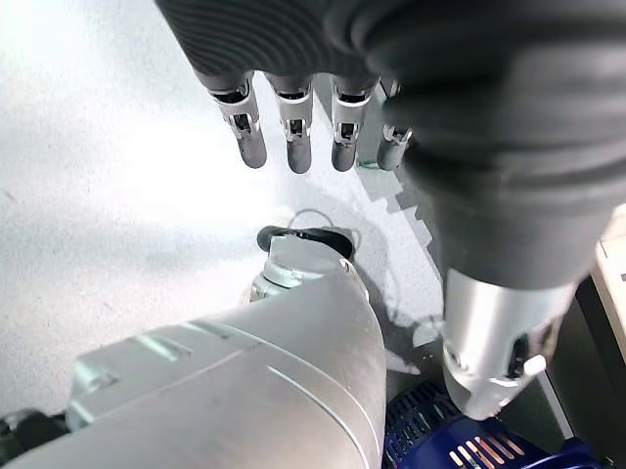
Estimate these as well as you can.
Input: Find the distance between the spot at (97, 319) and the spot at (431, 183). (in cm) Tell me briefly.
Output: Estimated: 73.1 centimetres.
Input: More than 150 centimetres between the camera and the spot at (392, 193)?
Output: no
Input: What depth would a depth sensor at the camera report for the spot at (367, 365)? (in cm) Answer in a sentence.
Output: The depth is 13.5 centimetres.
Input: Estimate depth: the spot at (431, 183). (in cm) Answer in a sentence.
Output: The spot at (431, 183) sits about 6.1 centimetres away.
